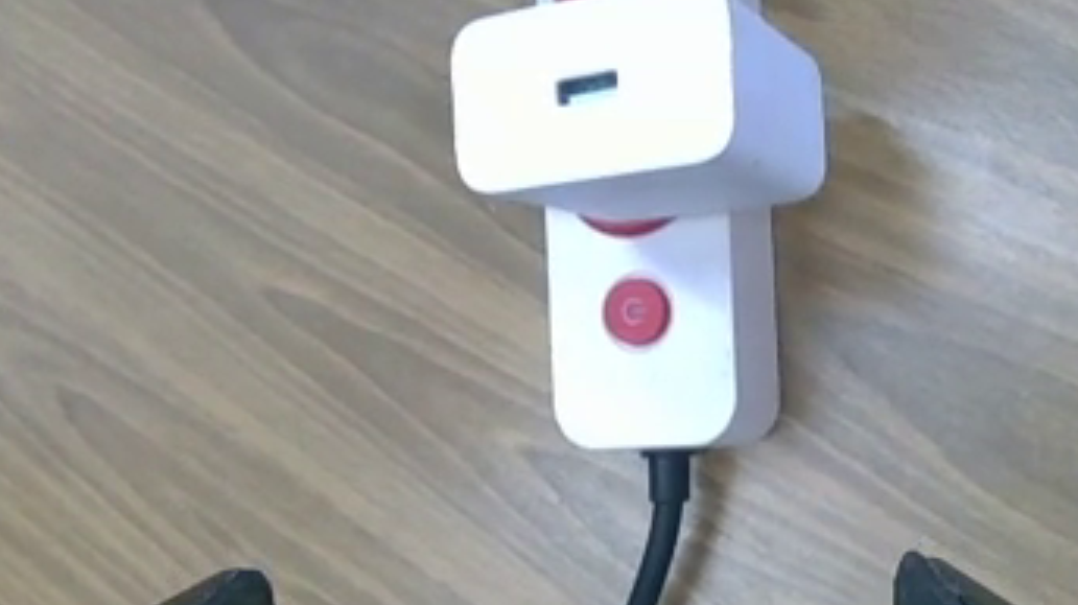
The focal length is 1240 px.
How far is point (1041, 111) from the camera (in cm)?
26.8
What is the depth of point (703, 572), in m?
0.304
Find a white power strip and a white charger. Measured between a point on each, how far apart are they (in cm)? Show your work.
White power strip: pixel (662, 311), depth ≈ 27.3 cm
White charger: pixel (628, 105), depth ≈ 21.2 cm
Offset in the image plane ≈ 3.1 cm
Depth offset = 27.3 − 21.2 = 6.1 cm
Straight-line distance = √(offset in the image plane² + depth offset²) = √(3.1² + 6.1²) = 6.8 cm
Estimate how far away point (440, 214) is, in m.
0.335
